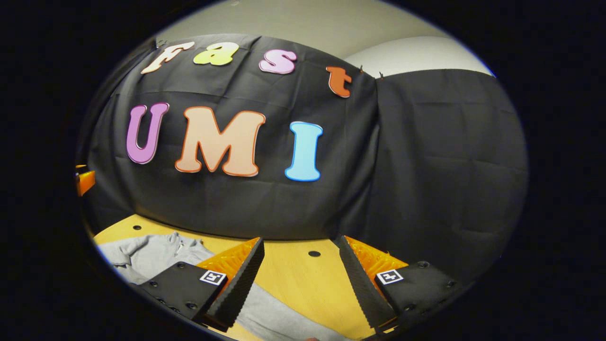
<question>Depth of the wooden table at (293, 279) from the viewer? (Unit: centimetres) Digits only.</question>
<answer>40.3</answer>
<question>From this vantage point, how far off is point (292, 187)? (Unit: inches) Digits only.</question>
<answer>27.6</answer>
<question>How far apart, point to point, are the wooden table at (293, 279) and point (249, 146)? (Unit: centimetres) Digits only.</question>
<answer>62.9</answer>
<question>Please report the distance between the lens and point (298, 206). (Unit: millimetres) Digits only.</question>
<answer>702</answer>
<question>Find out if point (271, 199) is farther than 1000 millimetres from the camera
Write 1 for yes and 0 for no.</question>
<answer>0</answer>
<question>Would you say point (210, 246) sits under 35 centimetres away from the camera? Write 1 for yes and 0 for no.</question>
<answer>0</answer>
